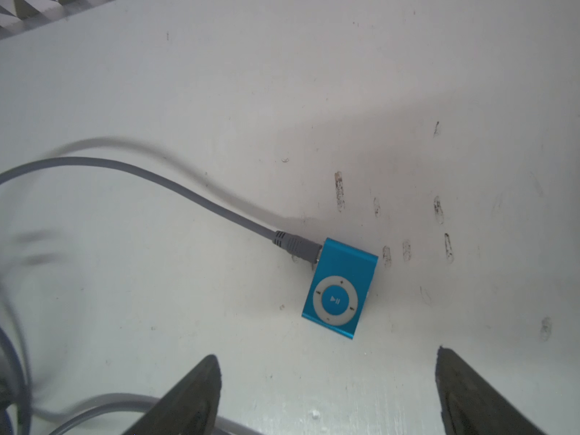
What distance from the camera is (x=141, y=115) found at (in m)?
0.19

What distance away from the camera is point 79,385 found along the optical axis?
6.68 inches

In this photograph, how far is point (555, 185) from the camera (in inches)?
4.34

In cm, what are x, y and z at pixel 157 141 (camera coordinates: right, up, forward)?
(-9.2, 4.9, 18.2)

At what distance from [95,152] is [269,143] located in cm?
13.8

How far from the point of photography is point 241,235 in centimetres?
15.3

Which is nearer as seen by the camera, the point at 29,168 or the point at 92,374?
the point at 92,374

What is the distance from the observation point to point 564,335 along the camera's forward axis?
0.10 m

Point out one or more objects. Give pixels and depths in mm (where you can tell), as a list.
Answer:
- scuffed white table (473, 94): 128 mm
- smooth grey cable (172, 184)

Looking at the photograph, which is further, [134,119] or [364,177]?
[134,119]

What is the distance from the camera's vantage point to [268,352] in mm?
137

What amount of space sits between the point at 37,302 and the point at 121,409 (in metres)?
0.10

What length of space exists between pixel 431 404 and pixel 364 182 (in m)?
0.11

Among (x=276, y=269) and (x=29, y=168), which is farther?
(x=29, y=168)

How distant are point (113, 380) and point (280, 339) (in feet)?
0.38

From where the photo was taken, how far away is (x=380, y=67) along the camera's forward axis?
14.5cm

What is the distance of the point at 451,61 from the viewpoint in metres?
0.13

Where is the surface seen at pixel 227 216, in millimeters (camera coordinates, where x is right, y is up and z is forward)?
(-39, 0, 157)
